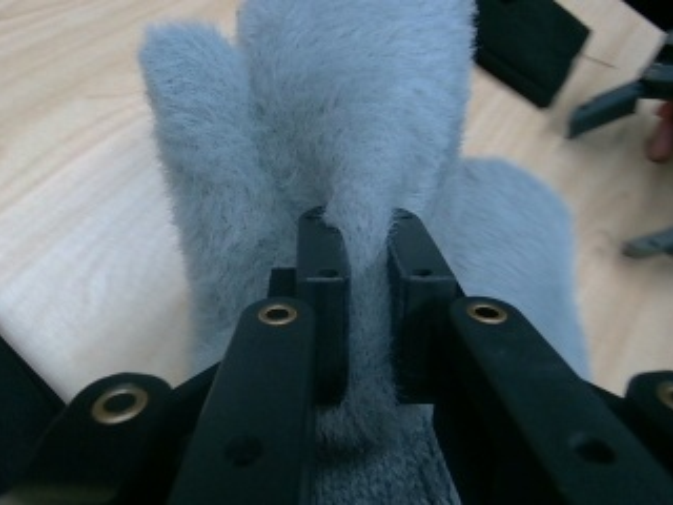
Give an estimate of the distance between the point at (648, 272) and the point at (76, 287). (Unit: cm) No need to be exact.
29cm
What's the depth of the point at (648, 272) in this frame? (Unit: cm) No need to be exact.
26cm
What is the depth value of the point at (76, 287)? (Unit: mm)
174mm
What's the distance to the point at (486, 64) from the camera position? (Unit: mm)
294mm
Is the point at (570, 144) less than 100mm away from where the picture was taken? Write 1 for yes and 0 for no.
0
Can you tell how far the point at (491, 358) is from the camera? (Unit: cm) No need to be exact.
6cm
